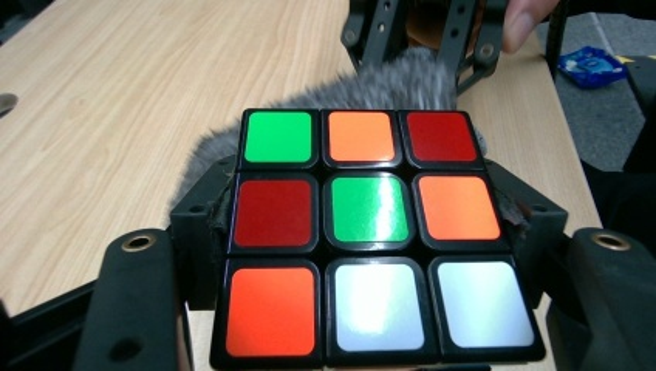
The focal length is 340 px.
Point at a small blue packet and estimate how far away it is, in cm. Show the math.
Location: (593, 65)
Endpoints: (568, 76), (614, 59)
Span in the image = sqrt((614 - 568)**2 + (76 - 59)**2) = 49 px
True span ~ 18.0 cm
Depth = focal length * true span / span in the image = 340 * 18.0 / 49 = 124.9 cm
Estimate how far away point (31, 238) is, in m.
0.234
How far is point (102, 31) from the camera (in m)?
0.404
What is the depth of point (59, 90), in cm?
33.9
